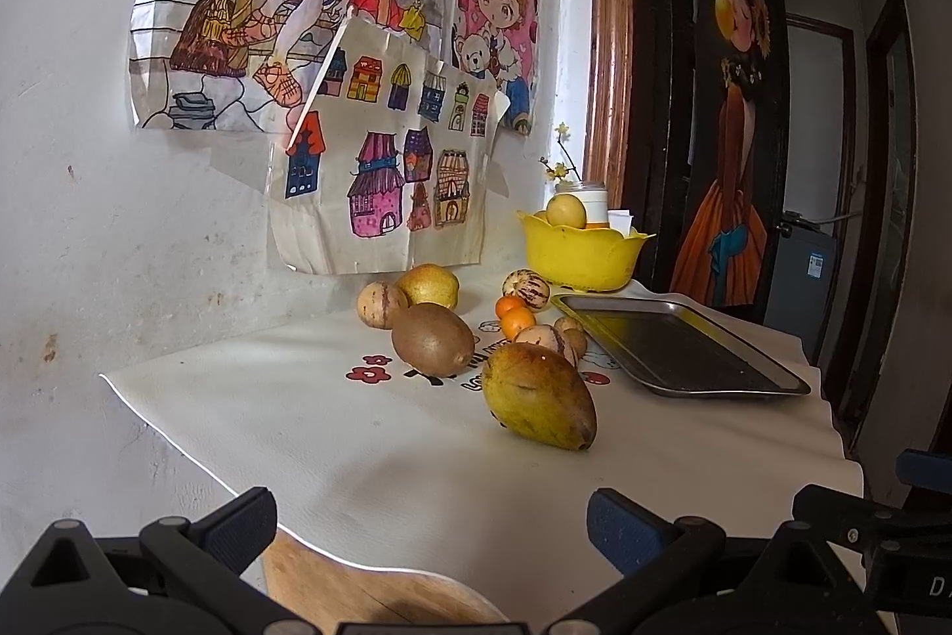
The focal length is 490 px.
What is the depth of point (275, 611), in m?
0.064
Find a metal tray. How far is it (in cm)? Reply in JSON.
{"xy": [673, 349], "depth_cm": 46.8}
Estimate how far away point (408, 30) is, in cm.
43.3
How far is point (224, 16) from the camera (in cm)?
27.5
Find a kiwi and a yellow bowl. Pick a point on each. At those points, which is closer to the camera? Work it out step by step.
Kiwi: pixel (432, 337), depth ≈ 34.2 cm
Yellow bowl: pixel (589, 261), depth ≈ 64.7 cm
Compare the depths: 34.2 < 64.7
Closer: kiwi
